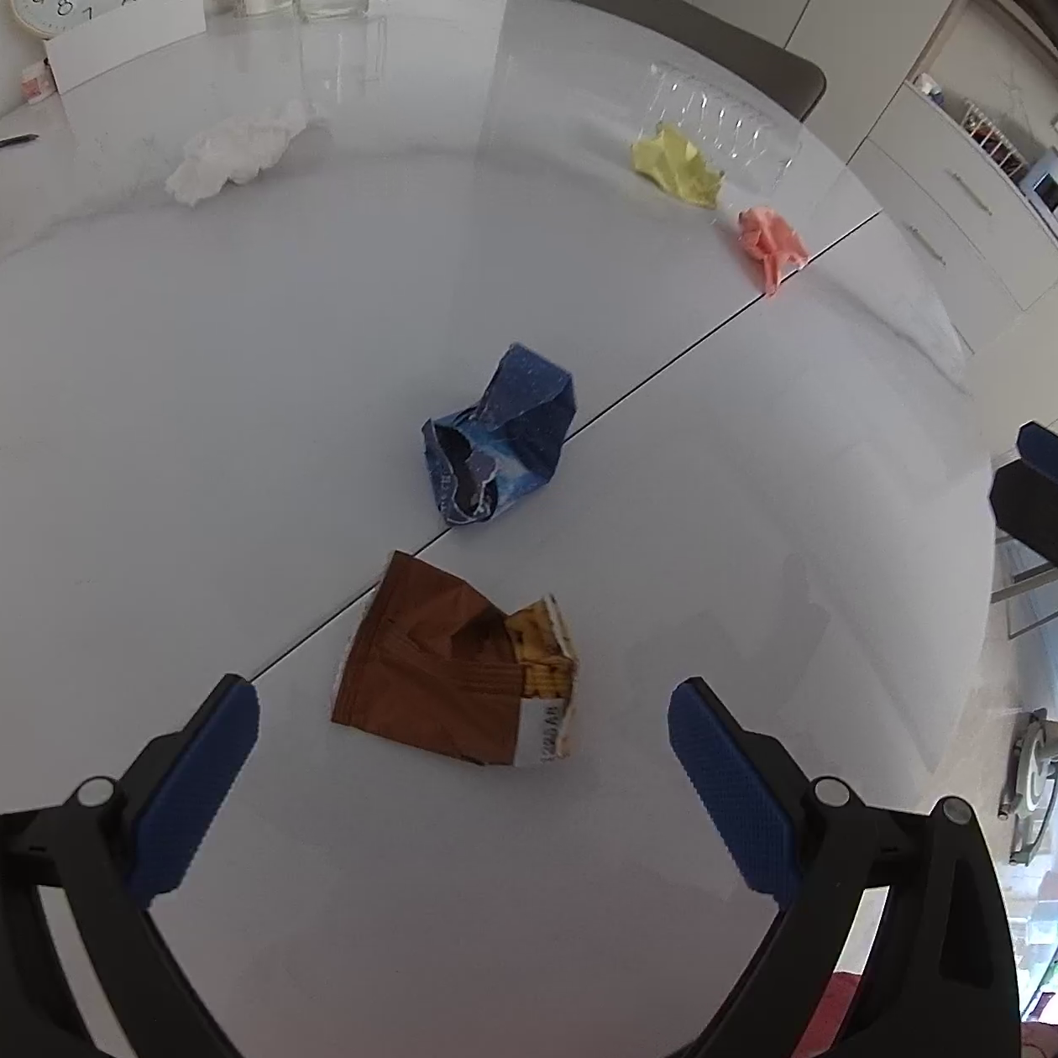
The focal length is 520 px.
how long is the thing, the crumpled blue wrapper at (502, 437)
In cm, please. I'd put the crumpled blue wrapper at (502, 437) at 5.6 cm.
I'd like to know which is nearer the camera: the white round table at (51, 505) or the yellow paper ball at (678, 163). The white round table is in front.
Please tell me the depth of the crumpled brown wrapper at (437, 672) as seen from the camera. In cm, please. 13.1 cm from the camera.
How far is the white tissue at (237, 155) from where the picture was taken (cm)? I'd say 18.6 cm.
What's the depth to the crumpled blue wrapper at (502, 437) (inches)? 5.9 in, roughly.
